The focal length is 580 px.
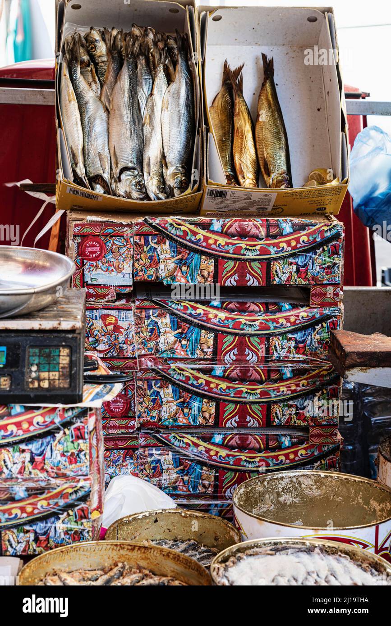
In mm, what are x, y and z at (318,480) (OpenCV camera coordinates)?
(379, 515, 1795)

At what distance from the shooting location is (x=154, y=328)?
207 cm

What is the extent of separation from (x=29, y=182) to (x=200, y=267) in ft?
7.41

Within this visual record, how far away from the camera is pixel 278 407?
2.12 meters

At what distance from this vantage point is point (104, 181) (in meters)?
2.31

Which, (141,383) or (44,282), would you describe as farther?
(141,383)

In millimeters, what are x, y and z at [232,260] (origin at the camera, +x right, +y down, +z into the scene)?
(128, -183, 2051)

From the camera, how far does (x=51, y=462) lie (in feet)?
4.64

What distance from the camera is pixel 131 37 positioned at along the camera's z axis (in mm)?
2521

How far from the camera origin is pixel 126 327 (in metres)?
2.06

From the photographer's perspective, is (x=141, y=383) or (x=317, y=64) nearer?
(x=141, y=383)

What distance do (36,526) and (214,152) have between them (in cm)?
153

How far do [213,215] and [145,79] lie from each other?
66 cm

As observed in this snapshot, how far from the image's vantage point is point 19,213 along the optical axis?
3805mm

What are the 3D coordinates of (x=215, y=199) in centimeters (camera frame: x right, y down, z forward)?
(8, -44, 226)

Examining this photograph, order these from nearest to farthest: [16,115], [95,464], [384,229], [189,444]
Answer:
[95,464]
[189,444]
[384,229]
[16,115]

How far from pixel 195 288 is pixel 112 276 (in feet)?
0.97

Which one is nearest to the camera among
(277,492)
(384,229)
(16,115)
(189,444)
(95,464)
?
(95,464)

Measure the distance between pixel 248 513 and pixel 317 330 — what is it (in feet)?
2.66

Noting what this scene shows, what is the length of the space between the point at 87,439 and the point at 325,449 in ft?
3.50

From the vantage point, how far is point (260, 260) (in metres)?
2.06

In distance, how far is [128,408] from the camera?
2084mm
